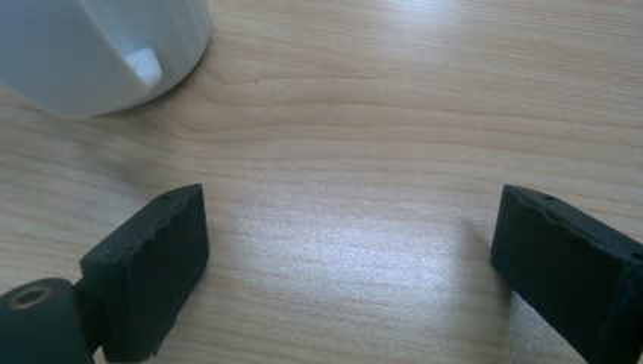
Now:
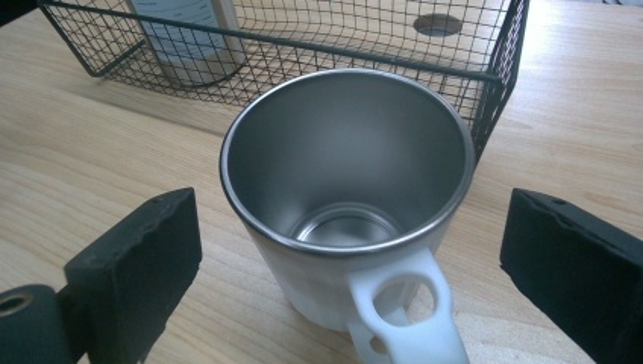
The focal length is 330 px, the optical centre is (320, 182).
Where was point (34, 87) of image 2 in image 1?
out of view
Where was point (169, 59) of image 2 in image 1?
out of view
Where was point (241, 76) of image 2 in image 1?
out of view
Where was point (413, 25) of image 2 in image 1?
out of view
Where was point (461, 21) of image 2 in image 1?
out of view
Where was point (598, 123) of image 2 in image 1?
out of view
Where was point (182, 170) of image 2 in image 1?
out of view
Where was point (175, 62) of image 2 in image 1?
out of view
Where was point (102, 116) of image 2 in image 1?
out of view
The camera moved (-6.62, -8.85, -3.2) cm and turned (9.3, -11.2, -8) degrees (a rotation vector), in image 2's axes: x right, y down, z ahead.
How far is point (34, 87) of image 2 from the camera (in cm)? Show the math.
In image 1: out of view, so can't triangulate
Depth ≈ 34.5 cm
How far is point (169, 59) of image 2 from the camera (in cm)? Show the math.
In image 1: out of view, so can't triangulate
Depth ≈ 28.6 cm
